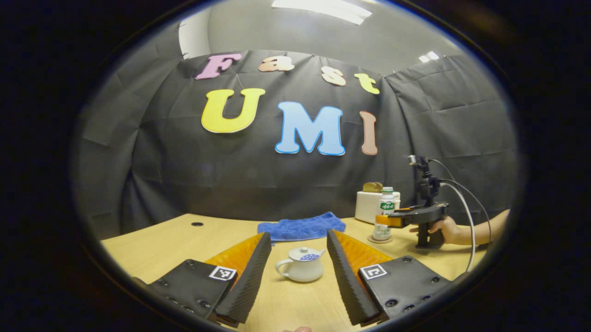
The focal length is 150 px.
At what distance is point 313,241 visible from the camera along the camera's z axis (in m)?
0.47

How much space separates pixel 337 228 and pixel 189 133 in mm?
891

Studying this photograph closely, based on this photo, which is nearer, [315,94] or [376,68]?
[315,94]

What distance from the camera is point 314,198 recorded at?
2.438 ft

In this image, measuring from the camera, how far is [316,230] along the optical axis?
0.53 metres

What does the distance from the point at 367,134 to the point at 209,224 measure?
3.413 ft

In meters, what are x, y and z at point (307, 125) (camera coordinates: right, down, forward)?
(0.045, -0.265, 0.757)

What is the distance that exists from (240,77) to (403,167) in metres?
1.24

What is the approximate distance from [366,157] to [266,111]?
64.3cm

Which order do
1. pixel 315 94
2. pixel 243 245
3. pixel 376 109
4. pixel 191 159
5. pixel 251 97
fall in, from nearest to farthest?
pixel 243 245
pixel 191 159
pixel 251 97
pixel 315 94
pixel 376 109

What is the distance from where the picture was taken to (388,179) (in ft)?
2.76

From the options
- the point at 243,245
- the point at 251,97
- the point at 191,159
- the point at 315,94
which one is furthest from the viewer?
the point at 315,94

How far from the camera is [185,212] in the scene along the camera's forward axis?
0.61 meters

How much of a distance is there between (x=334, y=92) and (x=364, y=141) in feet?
1.34

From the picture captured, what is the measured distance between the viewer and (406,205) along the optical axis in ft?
2.54

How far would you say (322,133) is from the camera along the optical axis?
2.531 feet

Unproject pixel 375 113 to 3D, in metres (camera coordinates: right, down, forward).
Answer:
(0.539, -0.453, 0.888)

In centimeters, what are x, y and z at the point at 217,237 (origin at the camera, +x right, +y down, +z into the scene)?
(-30.2, 28.6, 43.7)

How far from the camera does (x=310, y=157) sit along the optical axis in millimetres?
750

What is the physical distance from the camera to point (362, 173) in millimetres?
811

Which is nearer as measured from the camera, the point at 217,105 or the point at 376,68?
the point at 217,105

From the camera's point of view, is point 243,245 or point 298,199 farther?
point 298,199

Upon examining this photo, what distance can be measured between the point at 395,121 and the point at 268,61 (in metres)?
1.04
